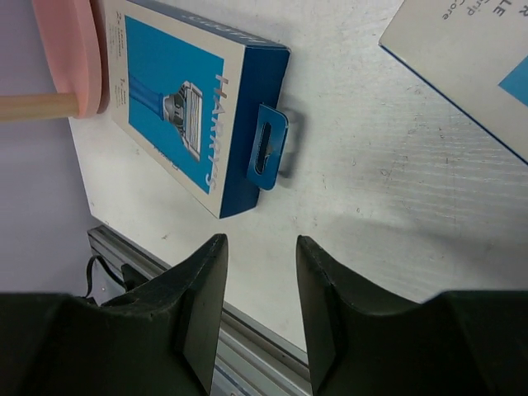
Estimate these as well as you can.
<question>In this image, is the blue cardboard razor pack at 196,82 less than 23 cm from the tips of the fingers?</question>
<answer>yep</answer>
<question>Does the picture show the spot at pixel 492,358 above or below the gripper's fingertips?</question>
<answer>below</answer>
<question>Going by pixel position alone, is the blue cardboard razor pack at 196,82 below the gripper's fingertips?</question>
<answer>nope</answer>
